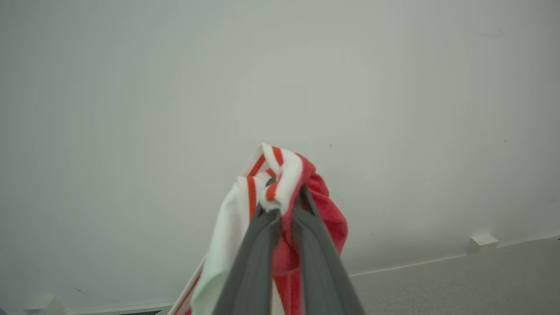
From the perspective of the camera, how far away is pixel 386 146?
1.615 feet

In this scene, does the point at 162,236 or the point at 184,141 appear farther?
the point at 162,236

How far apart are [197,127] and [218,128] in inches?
1.74

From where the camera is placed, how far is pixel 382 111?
0.480 metres

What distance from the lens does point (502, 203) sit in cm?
59.1

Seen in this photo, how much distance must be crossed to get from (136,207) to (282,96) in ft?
1.385

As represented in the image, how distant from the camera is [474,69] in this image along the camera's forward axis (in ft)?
1.562

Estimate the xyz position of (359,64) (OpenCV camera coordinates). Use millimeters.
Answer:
(171, -184, 454)

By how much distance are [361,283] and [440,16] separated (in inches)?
23.19

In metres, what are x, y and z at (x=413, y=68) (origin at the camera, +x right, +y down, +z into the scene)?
(0.296, -0.184, 0.466)

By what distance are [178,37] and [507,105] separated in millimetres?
751

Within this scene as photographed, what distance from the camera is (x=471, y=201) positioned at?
57.8 centimetres

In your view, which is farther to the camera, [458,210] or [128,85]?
[458,210]

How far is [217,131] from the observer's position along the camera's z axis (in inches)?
17.80

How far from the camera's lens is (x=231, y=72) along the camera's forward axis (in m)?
0.433

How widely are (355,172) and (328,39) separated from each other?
0.965 feet

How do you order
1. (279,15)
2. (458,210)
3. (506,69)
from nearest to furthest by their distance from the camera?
(279,15) < (506,69) < (458,210)

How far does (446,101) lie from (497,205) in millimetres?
374

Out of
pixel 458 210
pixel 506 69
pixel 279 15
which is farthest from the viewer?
pixel 458 210

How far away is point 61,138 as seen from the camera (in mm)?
422

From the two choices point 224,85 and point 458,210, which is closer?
point 224,85

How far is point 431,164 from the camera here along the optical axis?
515mm

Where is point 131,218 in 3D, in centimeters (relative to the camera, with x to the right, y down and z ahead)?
(-34.8, 15.8, 50.5)
